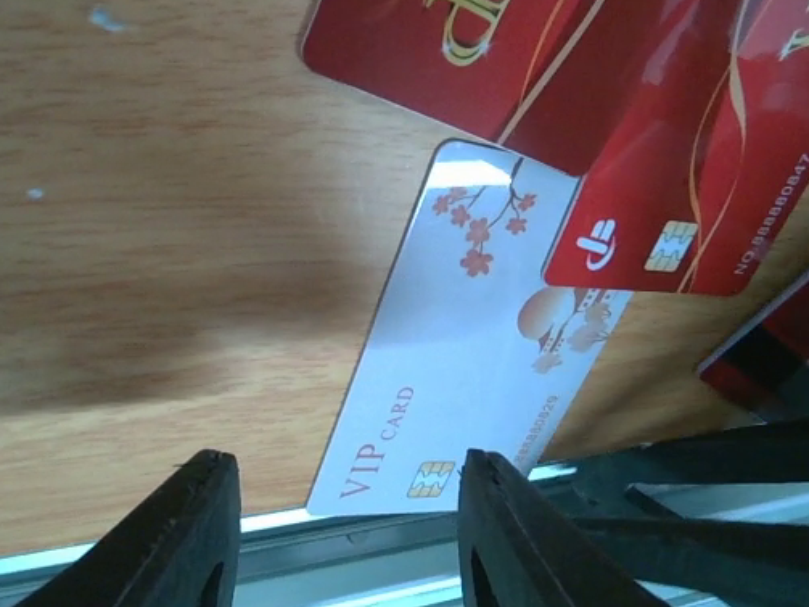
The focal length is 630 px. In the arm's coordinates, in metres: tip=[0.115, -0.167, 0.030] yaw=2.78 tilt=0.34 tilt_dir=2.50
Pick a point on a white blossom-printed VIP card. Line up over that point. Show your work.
White blossom-printed VIP card: pixel (481, 353)
Spot straight below the gripper: (308, 380)
Error right in the image ≈ 0.035 m
Error up in the image ≈ -0.002 m
Image right, in the arm's axes = (cos(yaw), sin(yaw)) = (cos(2.78), sin(2.78)) = (-0.935, 0.354)
Image up, in the arm's axes = (-sin(yaw), cos(yaw)) = (-0.354, -0.935)
Move = error right × image right + error up × image up = 0.035 × (-0.935, 0.354) + (-0.002) × (-0.354, -0.935) = (-0.032, 0.014) m
New position = tip + move = (0.115, -0.167) + (-0.032, 0.014) = (0.083, -0.153) m
Distance to move = √((-0.032)² + 0.014²) = 0.035 m
Already lined up (within 0.02 m)? 0.035 ≥ 0.02, so no
